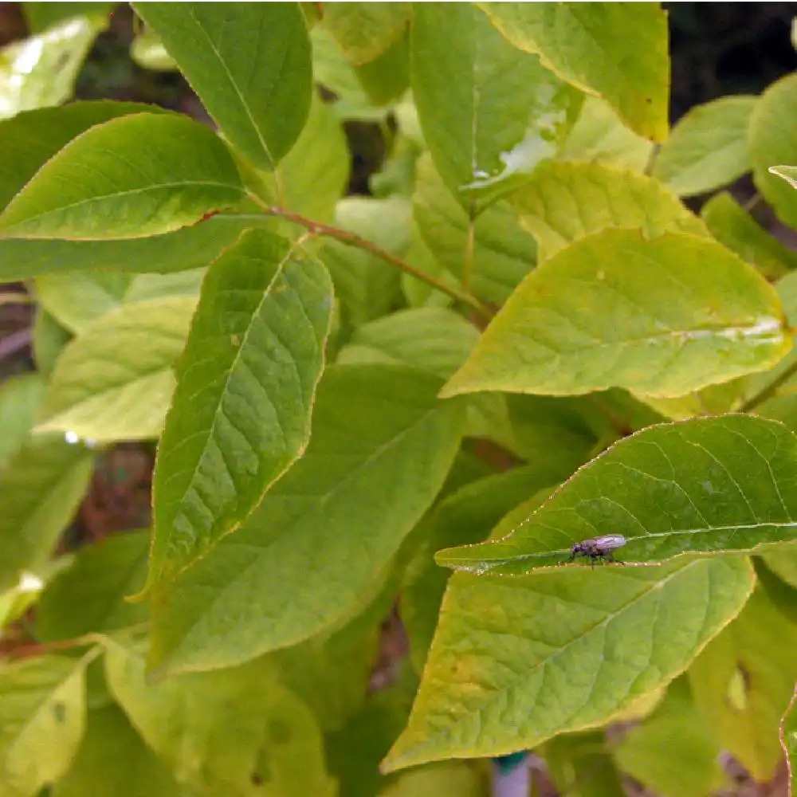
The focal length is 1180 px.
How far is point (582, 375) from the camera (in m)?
0.166
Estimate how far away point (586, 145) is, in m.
0.225
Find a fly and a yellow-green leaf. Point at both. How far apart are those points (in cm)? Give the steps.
Fly: at (598, 548), depth ≈ 14.6 cm
Yellow-green leaf: at (629, 320), depth ≈ 16.9 cm
Gap across the image ≈ 3.1 cm
Depth gap = 16.9 − 14.6 = 2.3 cm
Distance = √(gap across the image² + depth gap²) = √(3.1² + 2.3²) = 3.9 cm
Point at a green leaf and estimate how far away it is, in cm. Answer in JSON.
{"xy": [560, 650], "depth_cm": 16.7}
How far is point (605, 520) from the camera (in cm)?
13.9
